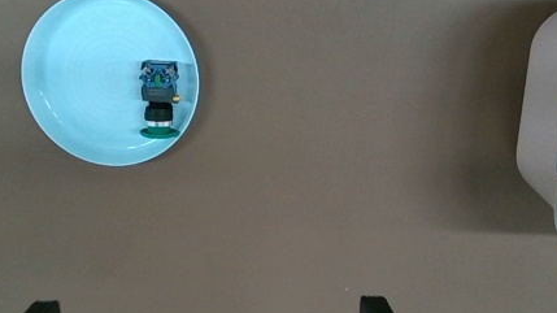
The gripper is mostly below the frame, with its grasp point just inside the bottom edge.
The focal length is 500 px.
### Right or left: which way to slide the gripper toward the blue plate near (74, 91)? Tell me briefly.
That's left.

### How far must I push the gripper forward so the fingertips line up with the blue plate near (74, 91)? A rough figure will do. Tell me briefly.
38 cm ahead.

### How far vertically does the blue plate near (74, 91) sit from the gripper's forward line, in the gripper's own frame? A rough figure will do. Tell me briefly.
Shift 6 cm up to line up.

